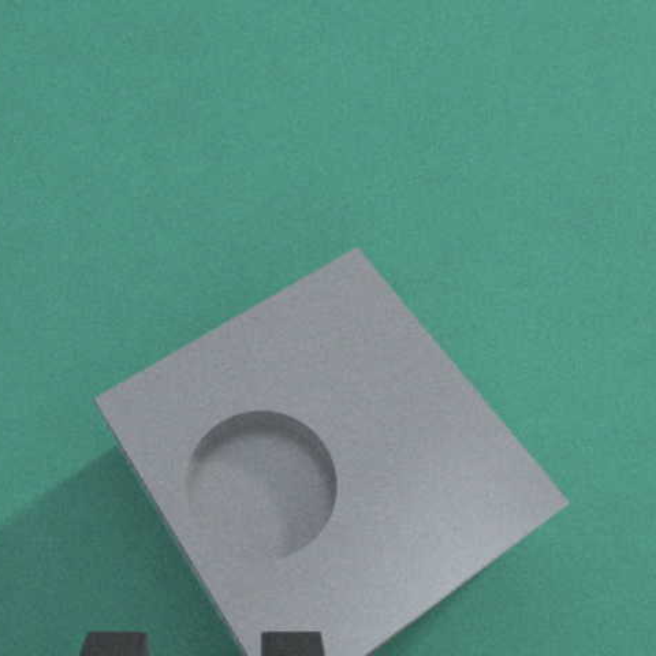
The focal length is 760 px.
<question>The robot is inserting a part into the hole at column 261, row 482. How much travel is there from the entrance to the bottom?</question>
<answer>approximately 1.1 centimeters</answer>
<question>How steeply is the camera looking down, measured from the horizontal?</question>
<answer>approximately 63 deg</answer>
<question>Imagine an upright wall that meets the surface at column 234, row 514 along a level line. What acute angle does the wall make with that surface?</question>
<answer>approximately 90 deg</answer>
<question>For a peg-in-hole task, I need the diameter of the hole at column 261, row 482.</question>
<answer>approximately 3.9 centimeters</answer>
